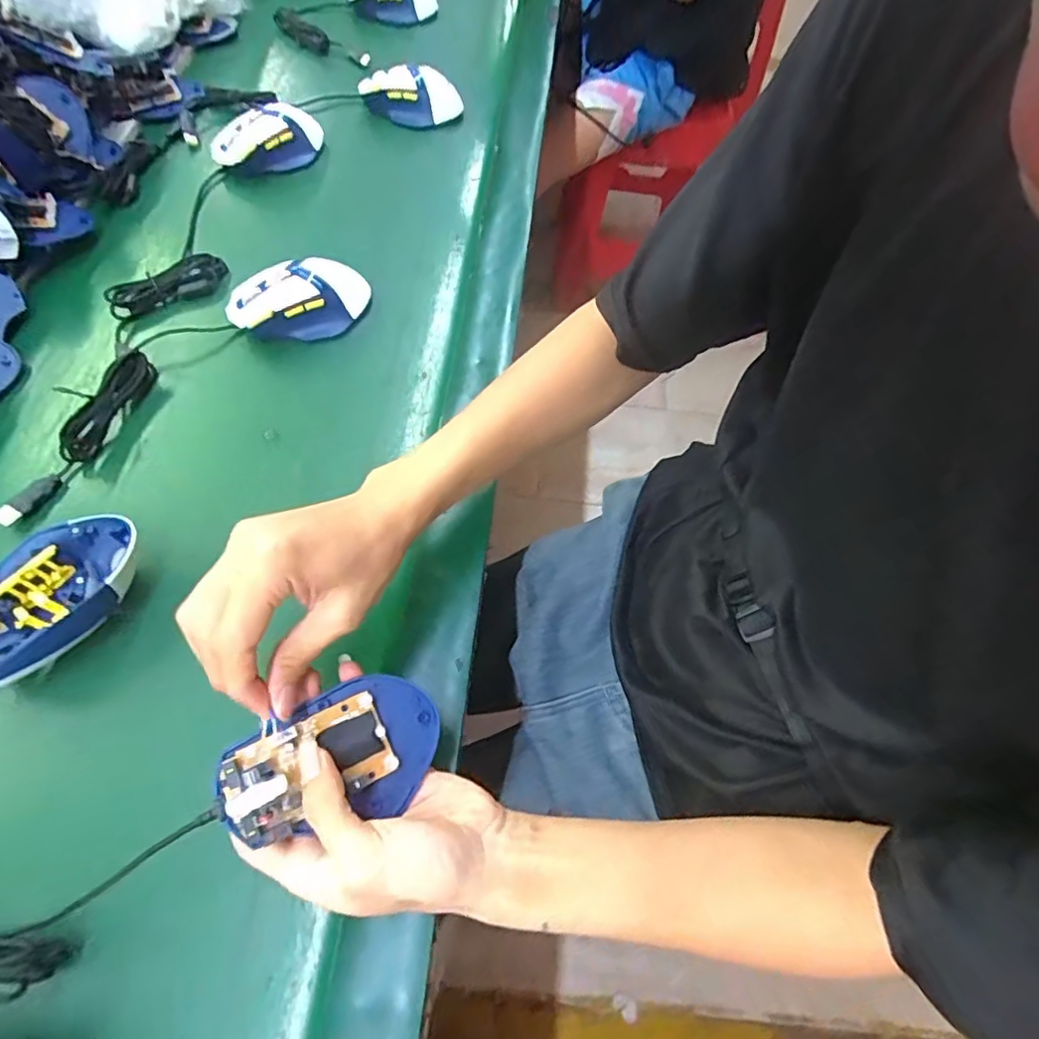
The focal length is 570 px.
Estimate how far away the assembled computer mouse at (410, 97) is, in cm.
67.1
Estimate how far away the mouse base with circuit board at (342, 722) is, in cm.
30.3
